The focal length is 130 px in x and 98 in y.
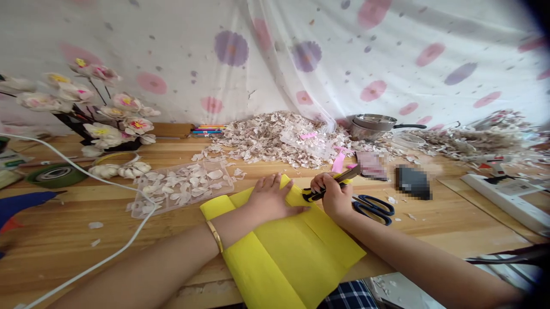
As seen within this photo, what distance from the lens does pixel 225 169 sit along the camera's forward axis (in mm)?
372

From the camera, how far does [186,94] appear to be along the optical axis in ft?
1.505

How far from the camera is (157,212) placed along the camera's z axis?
0.887 feet

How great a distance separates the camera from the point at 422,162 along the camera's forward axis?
1.665ft

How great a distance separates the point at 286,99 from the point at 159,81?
413 mm

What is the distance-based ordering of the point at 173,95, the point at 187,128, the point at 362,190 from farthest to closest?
the point at 187,128, the point at 173,95, the point at 362,190

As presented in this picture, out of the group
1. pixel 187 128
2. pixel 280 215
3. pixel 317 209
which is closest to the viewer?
pixel 280 215

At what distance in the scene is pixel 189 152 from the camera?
44.0cm

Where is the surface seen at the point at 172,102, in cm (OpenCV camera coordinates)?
(-37.1, -24.8, 47.9)

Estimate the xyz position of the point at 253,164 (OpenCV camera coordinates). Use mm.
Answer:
(-71, 36, 413)

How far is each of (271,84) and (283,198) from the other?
0.483m

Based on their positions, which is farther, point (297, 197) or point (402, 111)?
point (402, 111)

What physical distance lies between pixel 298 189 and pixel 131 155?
1.647 feet

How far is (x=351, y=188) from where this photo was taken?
0.249 meters

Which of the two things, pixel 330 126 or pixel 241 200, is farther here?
pixel 330 126

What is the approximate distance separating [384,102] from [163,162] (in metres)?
0.885

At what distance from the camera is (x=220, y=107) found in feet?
1.663

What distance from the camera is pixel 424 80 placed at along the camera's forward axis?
20.26 inches

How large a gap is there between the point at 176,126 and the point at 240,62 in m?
0.365

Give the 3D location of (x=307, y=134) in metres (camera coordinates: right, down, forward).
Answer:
(0.113, -0.102, 0.494)

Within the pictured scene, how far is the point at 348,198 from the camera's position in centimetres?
24.1

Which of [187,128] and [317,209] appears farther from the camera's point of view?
[187,128]

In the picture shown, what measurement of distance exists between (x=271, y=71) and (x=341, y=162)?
0.455 meters
